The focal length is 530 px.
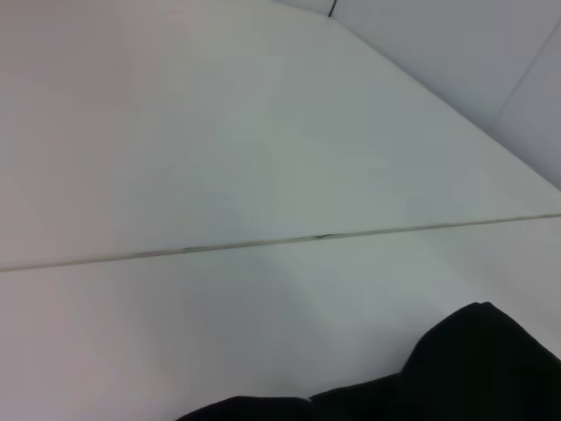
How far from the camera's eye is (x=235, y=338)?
289mm

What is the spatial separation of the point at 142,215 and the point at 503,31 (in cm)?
66.4

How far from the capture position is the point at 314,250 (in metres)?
0.385

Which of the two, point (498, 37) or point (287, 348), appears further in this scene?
point (498, 37)

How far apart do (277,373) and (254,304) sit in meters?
0.048

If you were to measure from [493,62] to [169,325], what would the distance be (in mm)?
705

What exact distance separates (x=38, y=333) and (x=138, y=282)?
0.201 feet

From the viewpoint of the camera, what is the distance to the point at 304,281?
0.352 m

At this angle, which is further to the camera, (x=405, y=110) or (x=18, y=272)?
(x=405, y=110)

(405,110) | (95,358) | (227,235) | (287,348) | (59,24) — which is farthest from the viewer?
(405,110)

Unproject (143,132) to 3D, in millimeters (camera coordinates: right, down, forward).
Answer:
(-103, -64, 422)

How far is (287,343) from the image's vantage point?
0.301 metres

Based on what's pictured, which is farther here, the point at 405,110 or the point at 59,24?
the point at 405,110

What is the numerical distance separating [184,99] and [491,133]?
20.46 inches

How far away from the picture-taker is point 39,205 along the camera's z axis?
31.2cm

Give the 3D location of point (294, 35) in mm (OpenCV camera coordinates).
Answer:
(30, -271, 814)

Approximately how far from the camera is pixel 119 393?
23.6 centimetres

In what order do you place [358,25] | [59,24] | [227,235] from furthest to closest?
[358,25] > [59,24] > [227,235]

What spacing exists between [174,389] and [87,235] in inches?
4.30

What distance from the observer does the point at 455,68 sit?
0.848 metres

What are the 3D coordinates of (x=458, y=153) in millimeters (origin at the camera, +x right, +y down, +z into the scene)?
(232, -77, 681)

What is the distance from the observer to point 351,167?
0.525 metres

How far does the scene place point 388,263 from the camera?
1.347 ft
